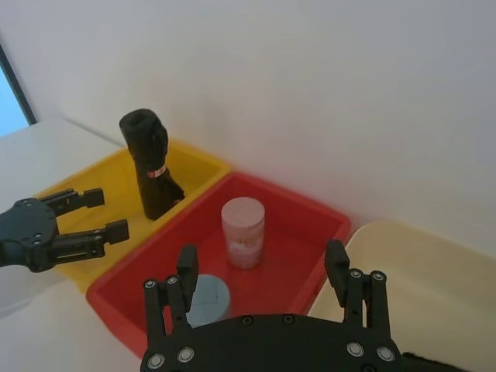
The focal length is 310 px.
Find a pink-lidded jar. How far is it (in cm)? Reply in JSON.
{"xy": [243, 213], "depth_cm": 34.8}
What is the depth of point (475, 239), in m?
0.309
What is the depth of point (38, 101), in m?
0.748
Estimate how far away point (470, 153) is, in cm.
27.1
